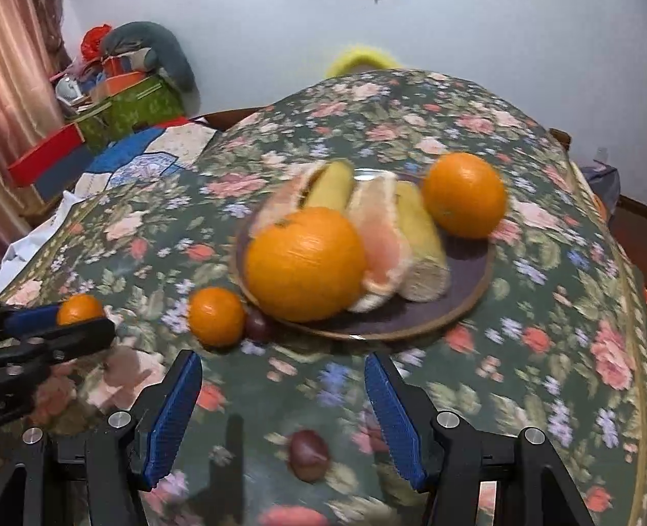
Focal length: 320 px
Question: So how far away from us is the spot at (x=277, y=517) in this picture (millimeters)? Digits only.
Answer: 109

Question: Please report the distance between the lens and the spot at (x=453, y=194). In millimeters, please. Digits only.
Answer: 193

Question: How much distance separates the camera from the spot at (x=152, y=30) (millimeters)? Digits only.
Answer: 1083

